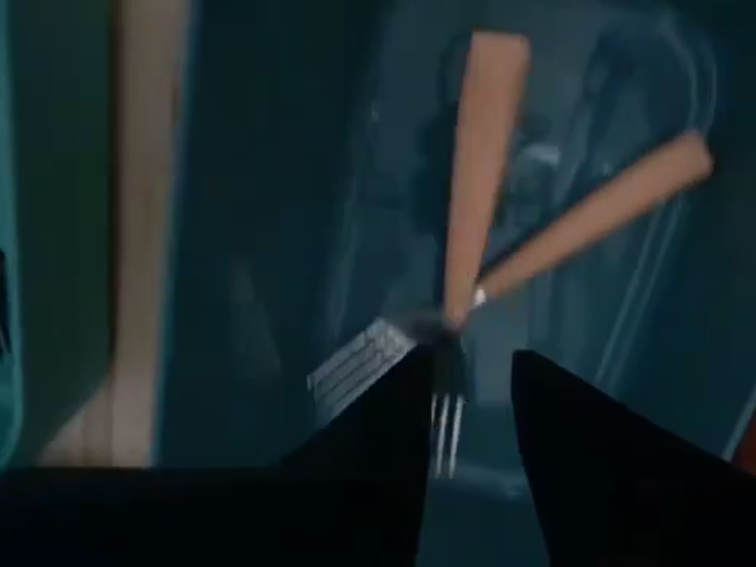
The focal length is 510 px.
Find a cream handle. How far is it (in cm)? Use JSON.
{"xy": [674, 166], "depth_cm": 22.0}
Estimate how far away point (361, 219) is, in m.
0.238
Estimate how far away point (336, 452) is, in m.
0.062
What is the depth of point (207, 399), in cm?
15.7
